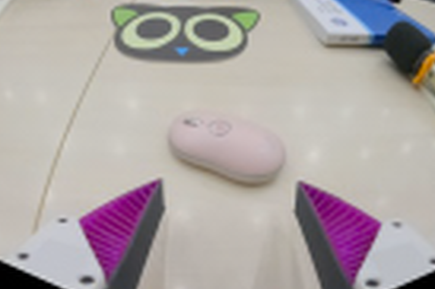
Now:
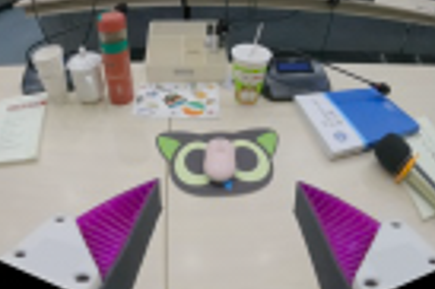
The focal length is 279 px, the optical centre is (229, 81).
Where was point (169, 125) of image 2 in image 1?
[133, 0]
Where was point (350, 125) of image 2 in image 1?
[353, 16]
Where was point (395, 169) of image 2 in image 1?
[411, 69]
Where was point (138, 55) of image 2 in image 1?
out of view
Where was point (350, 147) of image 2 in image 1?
[352, 33]
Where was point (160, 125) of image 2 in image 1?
[122, 0]
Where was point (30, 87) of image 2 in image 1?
out of view
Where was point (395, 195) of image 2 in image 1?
[412, 101]
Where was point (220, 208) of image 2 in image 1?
[165, 73]
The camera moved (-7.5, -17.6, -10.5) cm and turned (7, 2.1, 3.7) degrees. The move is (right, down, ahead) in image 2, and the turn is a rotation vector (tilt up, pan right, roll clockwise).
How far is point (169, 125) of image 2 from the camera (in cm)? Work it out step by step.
Same point in image 1: (133, 0)
Lens distortion: too large to triangulate
Estimated depth ≈ 60.4 cm
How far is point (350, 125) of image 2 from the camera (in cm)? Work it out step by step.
Same point in image 1: (353, 16)
Lens distortion: too large to triangulate
Estimated depth ≈ 59.5 cm
